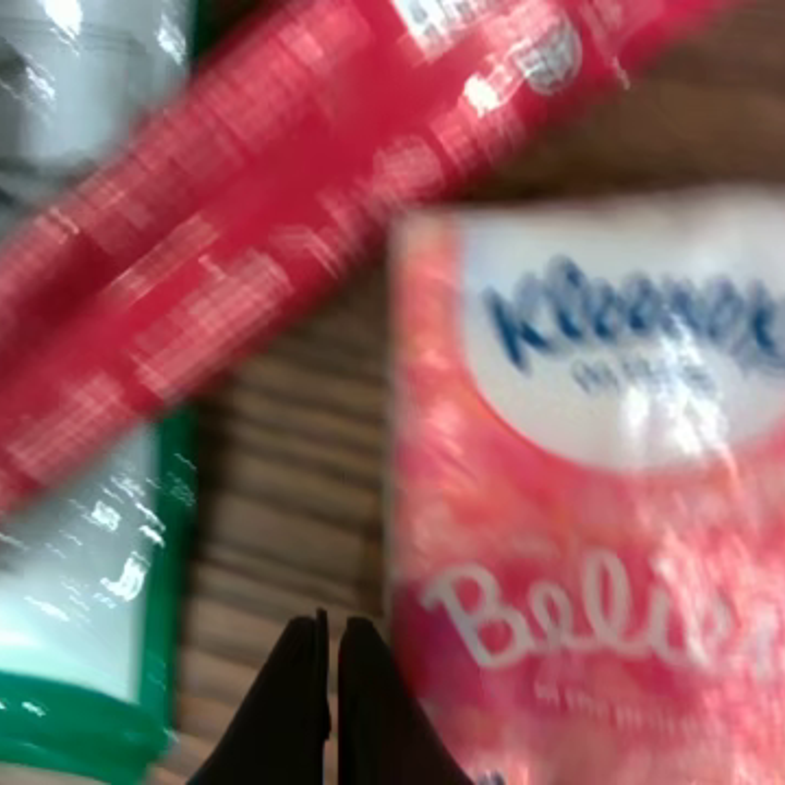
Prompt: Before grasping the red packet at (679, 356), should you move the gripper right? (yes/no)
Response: yes

